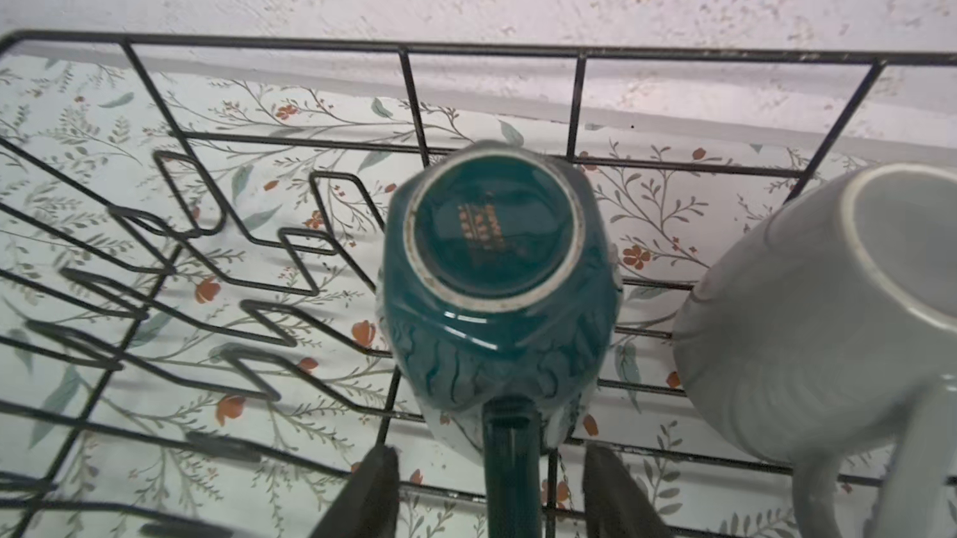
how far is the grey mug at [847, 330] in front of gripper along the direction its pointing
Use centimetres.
3.3

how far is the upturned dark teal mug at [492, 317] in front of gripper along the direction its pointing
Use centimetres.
1.9

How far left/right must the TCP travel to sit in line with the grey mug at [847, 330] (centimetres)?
right by 9.8

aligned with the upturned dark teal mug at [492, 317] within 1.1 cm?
Nope

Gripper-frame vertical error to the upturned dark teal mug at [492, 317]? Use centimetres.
up by 2.5

